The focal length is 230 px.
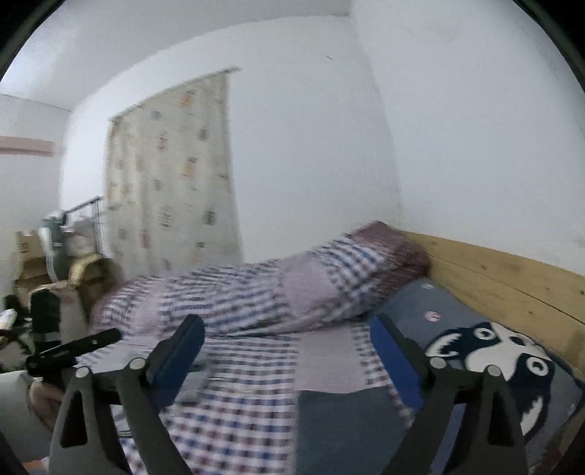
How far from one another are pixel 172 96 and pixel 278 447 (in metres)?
2.119

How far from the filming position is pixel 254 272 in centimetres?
118.6

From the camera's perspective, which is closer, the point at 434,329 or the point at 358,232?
the point at 434,329

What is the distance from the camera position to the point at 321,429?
0.440 meters

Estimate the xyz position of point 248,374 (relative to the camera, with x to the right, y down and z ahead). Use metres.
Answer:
(-0.145, 0.435, 0.718)

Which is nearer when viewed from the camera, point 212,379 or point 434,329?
point 434,329

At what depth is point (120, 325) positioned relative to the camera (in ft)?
3.193

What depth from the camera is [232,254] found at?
144.2 cm

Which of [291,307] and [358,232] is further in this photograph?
[358,232]

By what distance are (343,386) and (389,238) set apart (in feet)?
2.393

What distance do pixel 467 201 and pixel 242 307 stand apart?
106.0 centimetres

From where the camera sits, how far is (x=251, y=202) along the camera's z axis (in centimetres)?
138.1

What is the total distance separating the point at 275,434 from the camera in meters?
0.457

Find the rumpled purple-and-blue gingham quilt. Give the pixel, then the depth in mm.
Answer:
(256, 292), 1006 mm

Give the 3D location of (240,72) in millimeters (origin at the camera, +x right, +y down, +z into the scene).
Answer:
(-354, -1314, 1221)

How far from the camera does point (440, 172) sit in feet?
2.701

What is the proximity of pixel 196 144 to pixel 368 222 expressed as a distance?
127.0cm

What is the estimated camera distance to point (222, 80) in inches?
48.69
